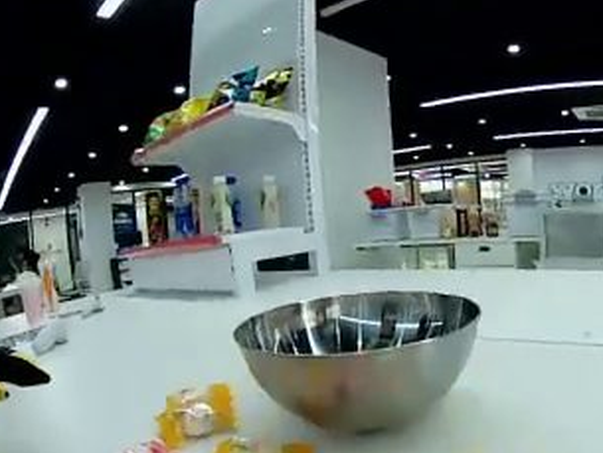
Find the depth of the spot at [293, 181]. Roughly 1.38 metres.
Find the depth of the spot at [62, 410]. Roughly 0.41 metres.
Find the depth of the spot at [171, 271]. Roughly 1.36 metres.
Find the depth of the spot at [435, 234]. Roughly 2.65 metres.
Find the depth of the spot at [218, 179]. Roughly 1.24 metres.
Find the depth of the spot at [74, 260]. Roughly 7.22 metres.
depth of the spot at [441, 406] Roughly 0.32 metres.
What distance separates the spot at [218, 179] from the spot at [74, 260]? Roughly 7.33 metres.
